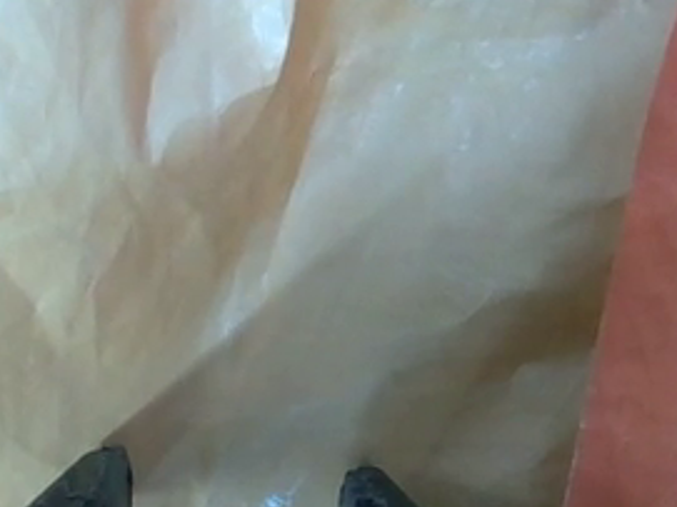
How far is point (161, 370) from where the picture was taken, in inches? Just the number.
5.7

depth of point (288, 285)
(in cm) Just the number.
14.0

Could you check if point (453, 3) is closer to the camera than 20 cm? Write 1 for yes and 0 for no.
1

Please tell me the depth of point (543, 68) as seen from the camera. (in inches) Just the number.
5.1

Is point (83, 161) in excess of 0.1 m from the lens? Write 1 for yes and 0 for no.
1

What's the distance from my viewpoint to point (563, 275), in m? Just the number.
0.134

